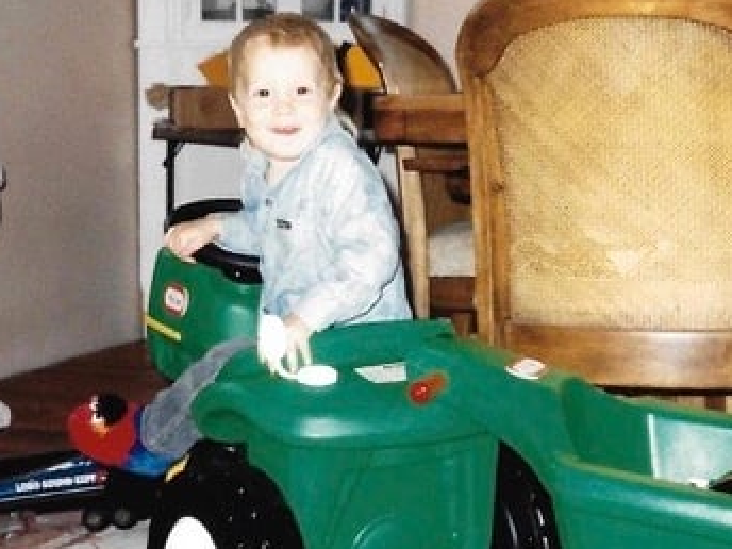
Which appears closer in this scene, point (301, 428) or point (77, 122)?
point (301, 428)

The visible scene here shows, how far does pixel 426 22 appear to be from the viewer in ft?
17.4

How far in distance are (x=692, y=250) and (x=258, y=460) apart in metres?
0.67

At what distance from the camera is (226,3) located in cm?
497

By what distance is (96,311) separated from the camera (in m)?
4.86

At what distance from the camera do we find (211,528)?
1685mm

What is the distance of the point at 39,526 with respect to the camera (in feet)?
8.70

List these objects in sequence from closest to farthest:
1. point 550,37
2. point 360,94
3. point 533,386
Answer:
point 533,386 < point 550,37 < point 360,94

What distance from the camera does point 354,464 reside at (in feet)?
5.53

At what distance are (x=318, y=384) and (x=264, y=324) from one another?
129 mm

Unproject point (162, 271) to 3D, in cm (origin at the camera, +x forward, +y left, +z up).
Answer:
(220, 32, 1)

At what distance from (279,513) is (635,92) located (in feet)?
2.38

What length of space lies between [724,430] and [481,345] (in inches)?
11.8

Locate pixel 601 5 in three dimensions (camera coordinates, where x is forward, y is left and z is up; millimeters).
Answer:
(1822, -307, 352)

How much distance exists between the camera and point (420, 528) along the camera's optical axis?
1754 mm

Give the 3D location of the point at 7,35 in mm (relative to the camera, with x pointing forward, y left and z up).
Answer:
(4189, 1070, 715)

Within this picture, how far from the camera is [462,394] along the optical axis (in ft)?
5.32

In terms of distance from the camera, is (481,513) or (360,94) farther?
(360,94)

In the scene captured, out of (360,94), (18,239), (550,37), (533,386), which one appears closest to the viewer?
(533,386)

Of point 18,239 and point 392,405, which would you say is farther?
point 18,239

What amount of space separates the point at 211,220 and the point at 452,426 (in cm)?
62

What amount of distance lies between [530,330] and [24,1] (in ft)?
9.01

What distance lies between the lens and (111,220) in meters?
4.94
